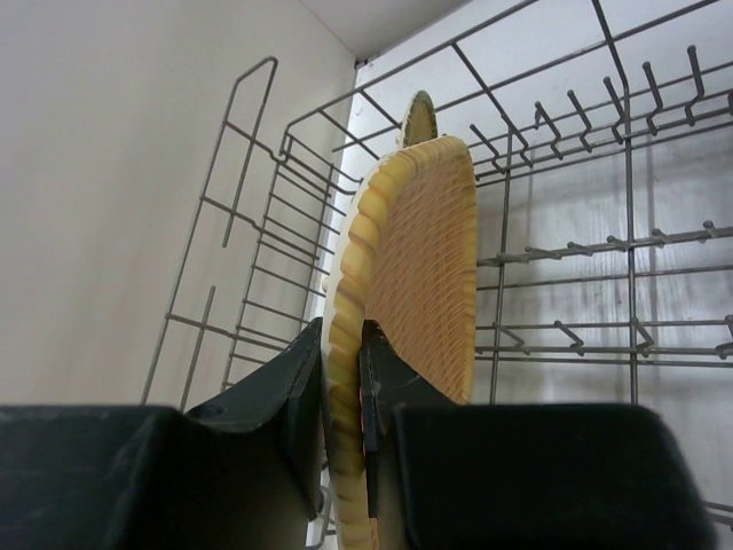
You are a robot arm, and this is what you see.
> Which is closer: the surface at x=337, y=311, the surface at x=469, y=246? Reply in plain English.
That would be the surface at x=337, y=311.
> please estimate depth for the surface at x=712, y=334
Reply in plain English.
That's 12.7 inches.
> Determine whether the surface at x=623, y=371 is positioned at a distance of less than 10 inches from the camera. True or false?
false
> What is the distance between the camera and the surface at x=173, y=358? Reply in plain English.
That's 19.8 inches.
